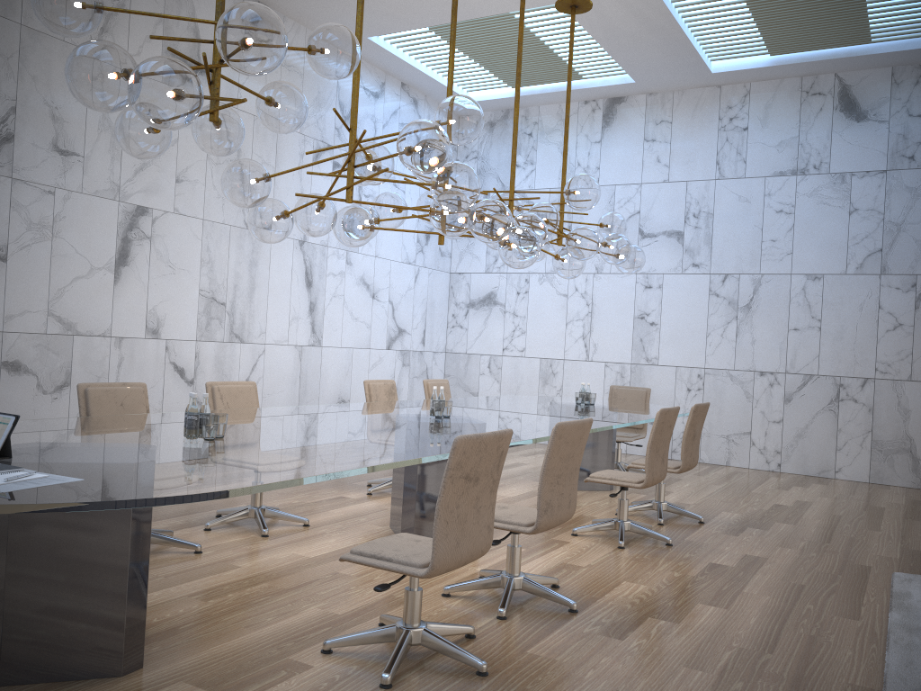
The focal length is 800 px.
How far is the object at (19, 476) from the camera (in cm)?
253.9
